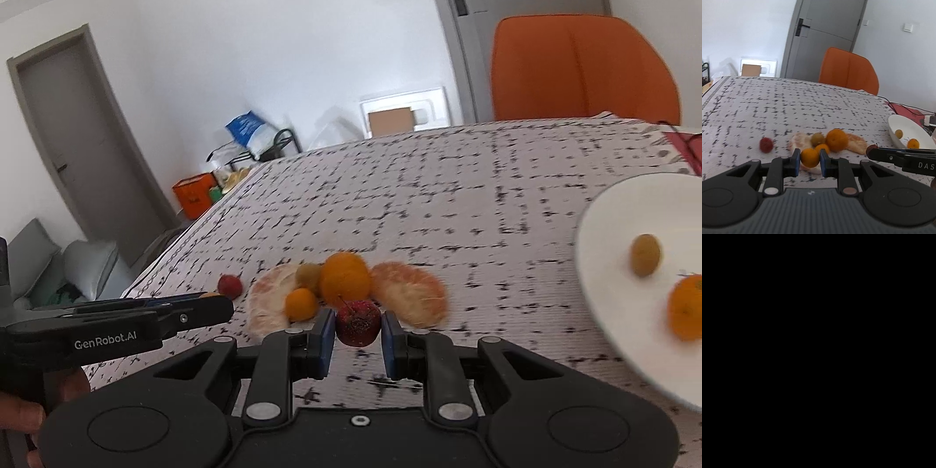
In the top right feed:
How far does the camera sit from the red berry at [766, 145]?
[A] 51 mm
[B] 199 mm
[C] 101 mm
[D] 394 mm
[B] 199 mm
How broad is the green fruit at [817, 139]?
26 mm.
